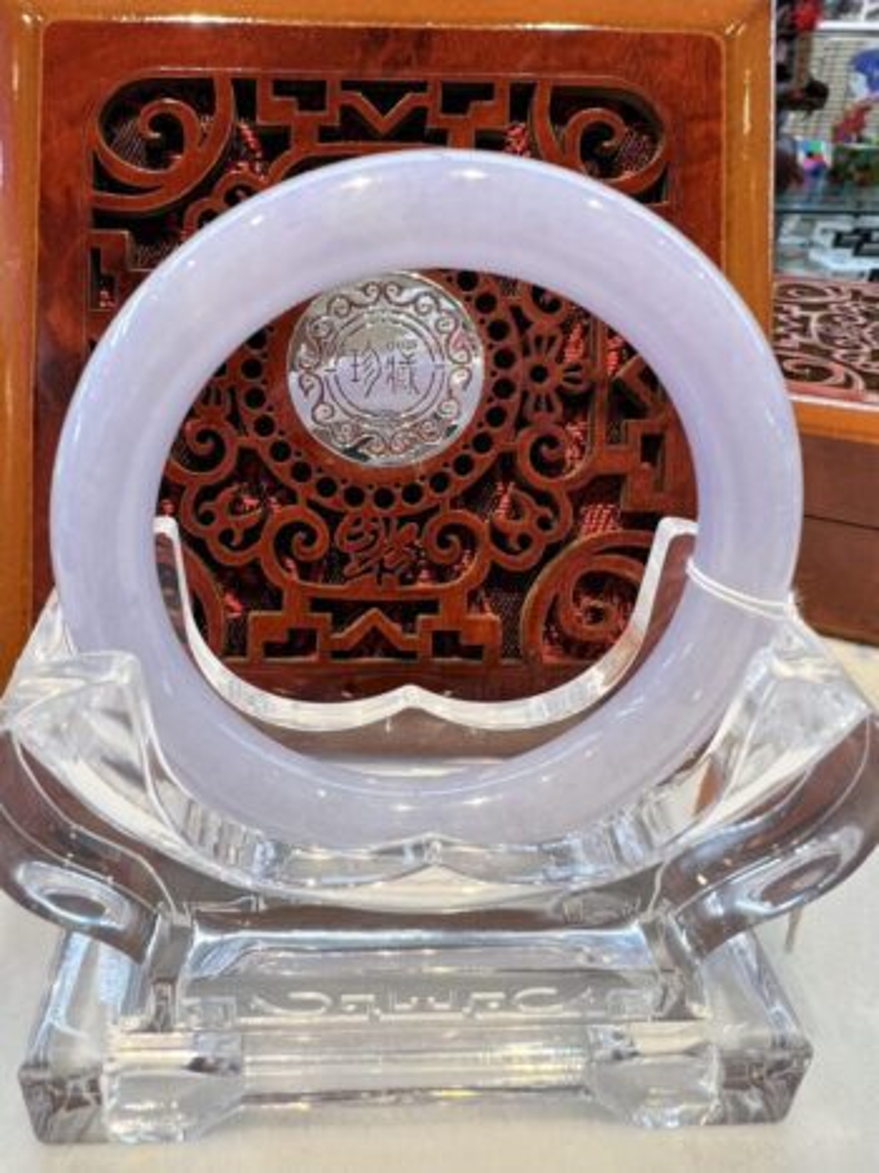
The real-world length of the glass pedestal foot comes to approximately 74 millimetres.
Of the silver medallion located at (385,370) and the glass pedestal foot, the lower depth value goes to the glass pedestal foot.
In reality, the openwork wood carving panel located at (440,518) is 83 millimetres wide.
Out of the polished stone bangle located at (435,237) and the openwork wood carving panel located at (440,518), closest to the camera is the polished stone bangle.
A gripper closing on the polished stone bangle located at (435,237) needs an opening of about 75 millimetres.
